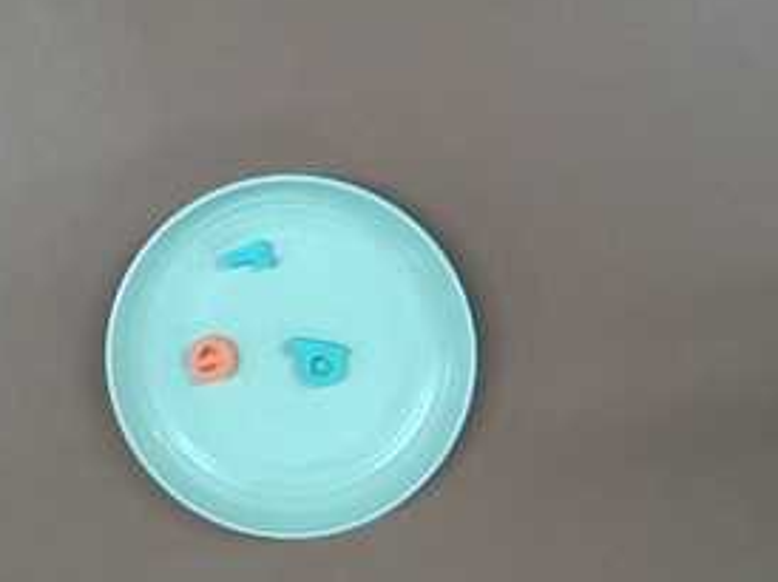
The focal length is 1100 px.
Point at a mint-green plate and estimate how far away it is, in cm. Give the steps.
Pixel: (276, 449)
Edges: (106, 357), (475, 357)
Span in the image = 475 - 106 = 369 px
Physical span: about 20.0 cm
Distance from the camera = focal length * physical span / span in the image = 1100 * 20.0 / 369 = 59.6 cm
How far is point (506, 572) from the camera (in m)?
0.63
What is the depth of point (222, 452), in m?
0.62
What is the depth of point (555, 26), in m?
0.60
